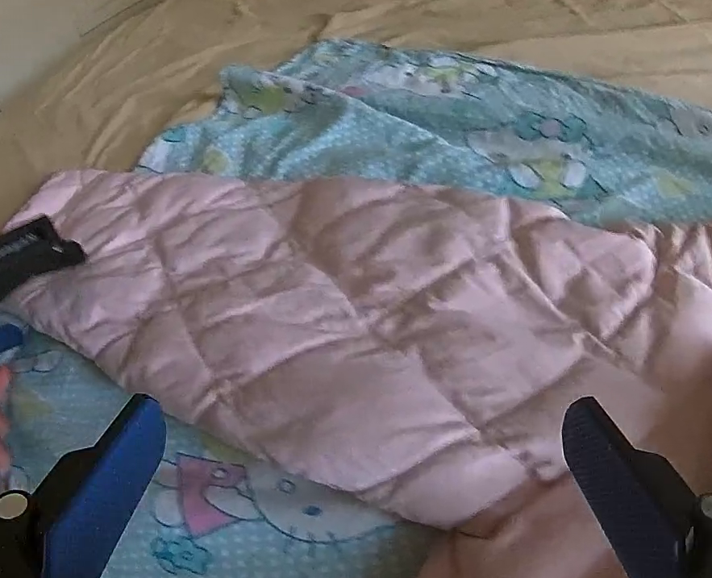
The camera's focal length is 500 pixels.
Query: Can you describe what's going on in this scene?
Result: A pink quilted item lies across light blue fabric printed with cartoon characters, with wrinkled tan fabric behind it. Two blue-and-black gripper fingers reach in from the bottom corners, and a dark object with faint lettering sits at the left edge.
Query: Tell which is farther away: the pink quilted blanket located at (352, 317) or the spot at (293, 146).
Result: spot at (293, 146)
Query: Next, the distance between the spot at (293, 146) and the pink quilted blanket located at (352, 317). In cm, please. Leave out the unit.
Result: 19.2
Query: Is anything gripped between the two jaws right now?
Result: No, the jaws are open and nothing is clamped.
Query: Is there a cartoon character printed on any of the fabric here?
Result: Yes, there is.
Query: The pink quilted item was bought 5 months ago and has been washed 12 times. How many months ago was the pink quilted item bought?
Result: It was bought 5 months ago.
